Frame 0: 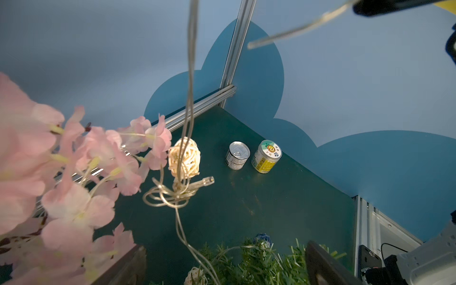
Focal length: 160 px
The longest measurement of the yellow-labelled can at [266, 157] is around 115 mm.
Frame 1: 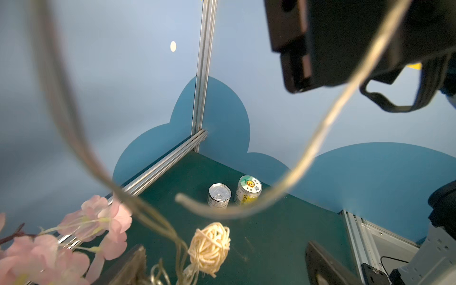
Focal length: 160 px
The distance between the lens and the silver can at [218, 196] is 522 mm.
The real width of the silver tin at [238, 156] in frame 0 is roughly 71 mm.
